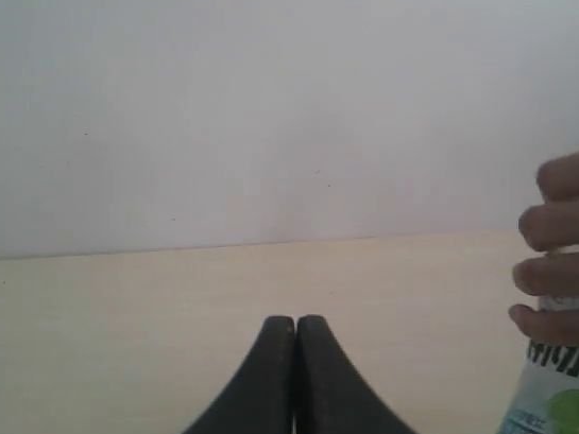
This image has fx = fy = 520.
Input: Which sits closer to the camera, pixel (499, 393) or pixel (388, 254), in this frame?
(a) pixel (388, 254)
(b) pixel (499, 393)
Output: (b) pixel (499, 393)
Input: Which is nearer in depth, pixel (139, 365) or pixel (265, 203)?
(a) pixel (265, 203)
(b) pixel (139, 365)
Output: (b) pixel (139, 365)
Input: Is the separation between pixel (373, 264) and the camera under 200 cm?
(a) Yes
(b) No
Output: (a) Yes
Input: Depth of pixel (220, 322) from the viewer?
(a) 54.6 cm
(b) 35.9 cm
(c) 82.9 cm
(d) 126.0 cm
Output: (a) 54.6 cm
